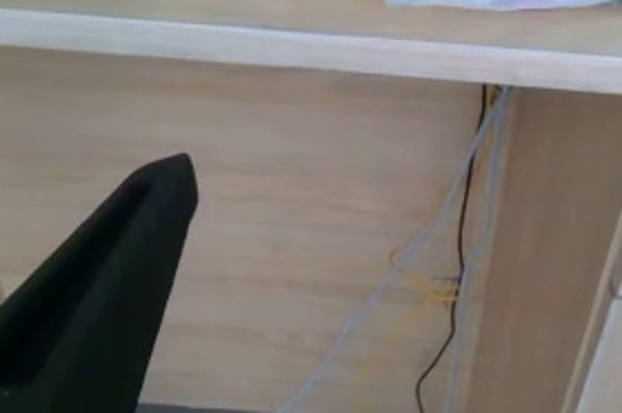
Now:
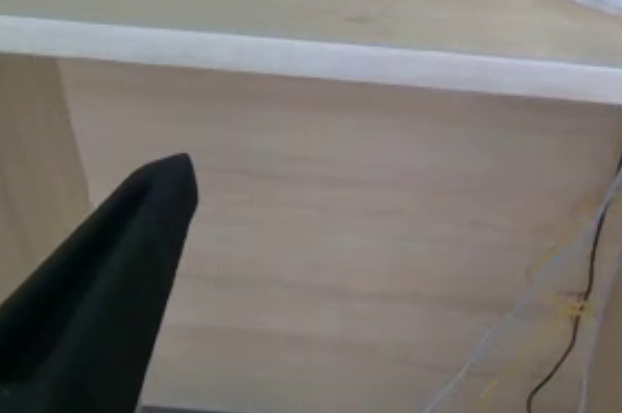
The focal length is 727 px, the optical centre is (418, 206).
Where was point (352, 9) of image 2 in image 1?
out of view
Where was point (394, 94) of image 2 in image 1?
[242, 78]
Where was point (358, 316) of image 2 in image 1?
[240, 302]
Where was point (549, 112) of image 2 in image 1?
[396, 95]
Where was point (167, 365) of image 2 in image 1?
hidden
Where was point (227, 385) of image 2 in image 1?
hidden
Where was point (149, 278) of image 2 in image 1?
on the gripper
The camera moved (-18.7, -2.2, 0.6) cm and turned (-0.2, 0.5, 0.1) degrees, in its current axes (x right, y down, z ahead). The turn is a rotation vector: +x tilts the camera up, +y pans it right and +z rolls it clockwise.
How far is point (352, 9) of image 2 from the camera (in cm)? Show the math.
Same point in image 1: out of view, so can't triangulate
Estimated depth: about 37.1 cm
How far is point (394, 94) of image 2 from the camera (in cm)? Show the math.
Same point in image 1: (242, 78)
Lens distortion: small
With the camera's turn undone = (242, 78) rotated by (0.2, -0.5, -0.1) degrees = (235, 75)
Disparity in x = 235 - 394 = -159 px
Pixels from centre = 235 - 418 = -183 px
Depth = (focal length * move right - pixels from centre * move ahead) / disparity = (727 * (-18.7) - (-183) * 0.6) / (-159) = (-13594.9 - (-109.8)) / (-159) = -13485.1 / (-159) = 84.8 cm
